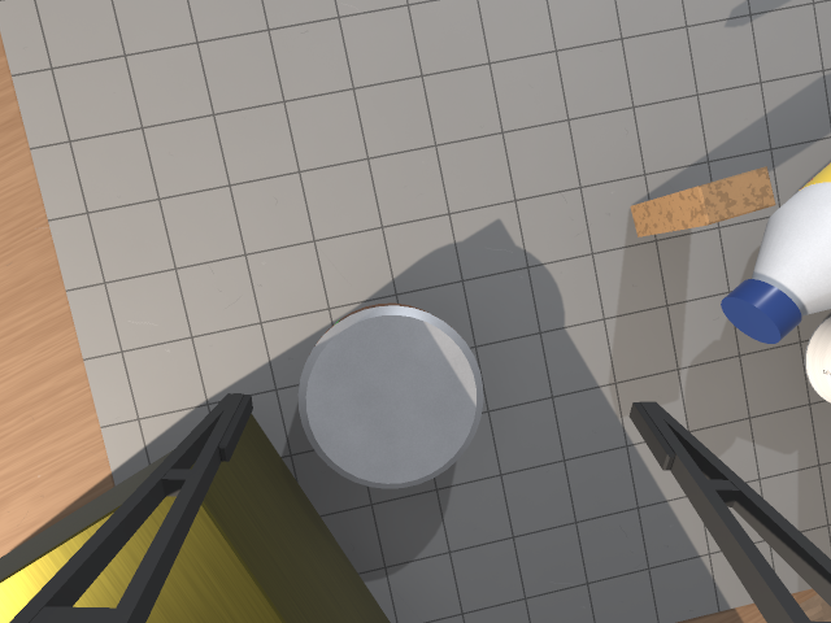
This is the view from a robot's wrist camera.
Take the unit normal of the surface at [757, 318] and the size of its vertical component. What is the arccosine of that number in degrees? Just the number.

90

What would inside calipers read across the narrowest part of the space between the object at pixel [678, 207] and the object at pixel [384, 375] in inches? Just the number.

4.3

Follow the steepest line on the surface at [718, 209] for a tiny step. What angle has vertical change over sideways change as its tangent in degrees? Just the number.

0

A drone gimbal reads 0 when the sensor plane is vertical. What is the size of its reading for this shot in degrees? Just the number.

84

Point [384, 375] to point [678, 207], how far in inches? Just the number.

6.0

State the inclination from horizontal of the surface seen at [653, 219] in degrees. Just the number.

90

